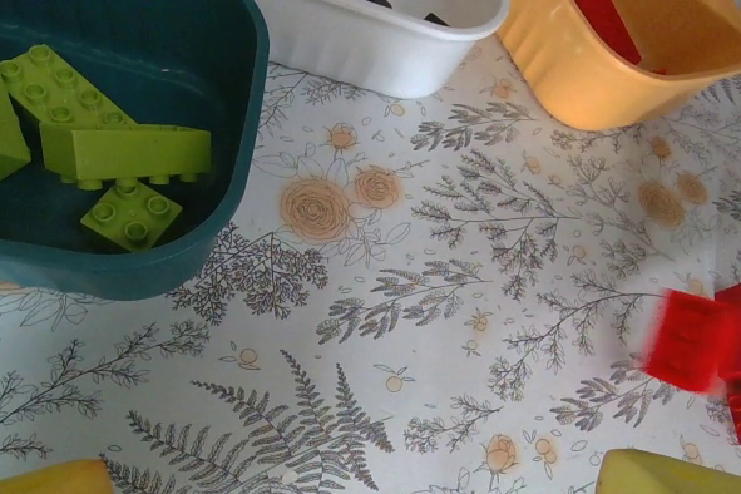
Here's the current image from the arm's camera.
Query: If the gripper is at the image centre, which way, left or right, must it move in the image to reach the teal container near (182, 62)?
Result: left
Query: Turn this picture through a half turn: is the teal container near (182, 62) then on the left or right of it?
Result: right
